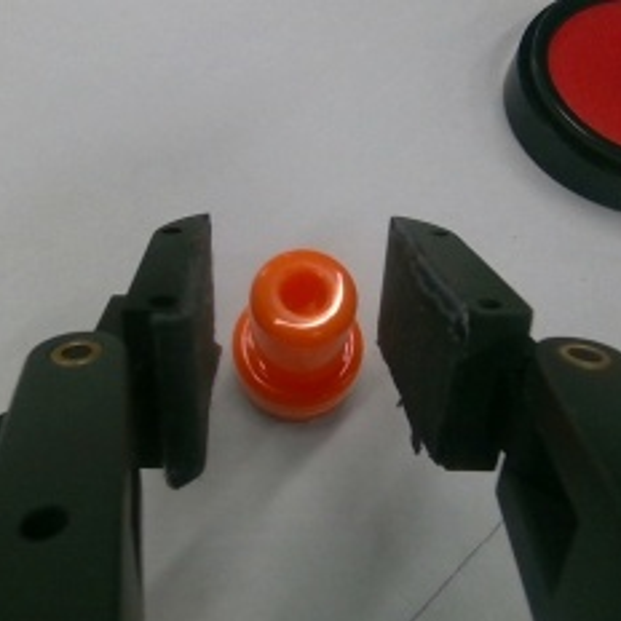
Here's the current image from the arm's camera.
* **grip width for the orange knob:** 2.4 cm
